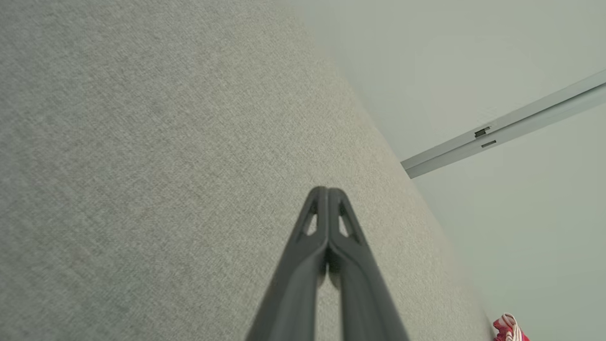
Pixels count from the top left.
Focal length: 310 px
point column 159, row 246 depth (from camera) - 5.7 inches
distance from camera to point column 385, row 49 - 24.2 inches
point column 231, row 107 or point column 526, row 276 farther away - point column 526, row 276
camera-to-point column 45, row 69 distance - 5.4 inches
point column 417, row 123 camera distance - 26.7 inches
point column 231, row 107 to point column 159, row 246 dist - 4.2 inches
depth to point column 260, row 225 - 7.6 inches
